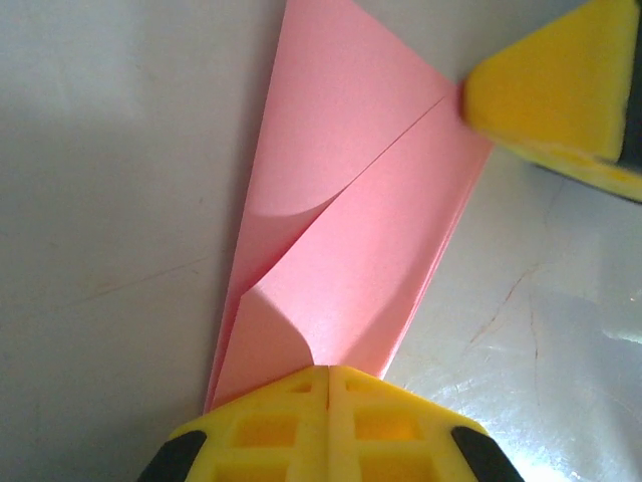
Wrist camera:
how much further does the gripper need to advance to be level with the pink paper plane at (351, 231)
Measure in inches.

0.7

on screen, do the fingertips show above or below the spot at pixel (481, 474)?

above

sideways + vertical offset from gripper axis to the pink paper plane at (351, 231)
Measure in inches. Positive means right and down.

0.2, -1.3

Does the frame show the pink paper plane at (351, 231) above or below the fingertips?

above

